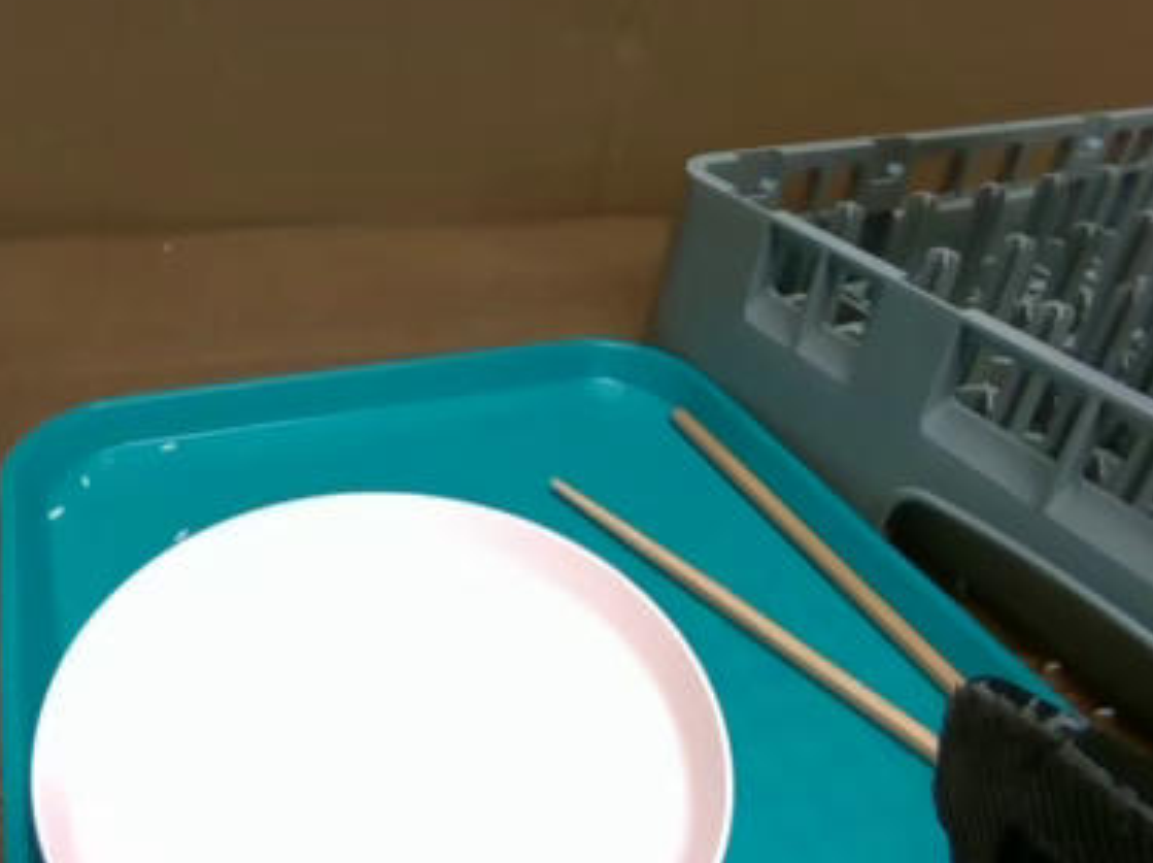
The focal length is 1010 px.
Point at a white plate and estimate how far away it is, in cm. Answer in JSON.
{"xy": [381, 712], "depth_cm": 29.9}
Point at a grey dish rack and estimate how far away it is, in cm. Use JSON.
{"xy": [1074, 326], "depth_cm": 55.7}
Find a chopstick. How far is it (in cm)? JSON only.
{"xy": [684, 573], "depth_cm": 36.0}
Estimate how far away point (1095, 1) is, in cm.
69.3
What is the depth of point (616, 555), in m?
0.375
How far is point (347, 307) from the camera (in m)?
0.534
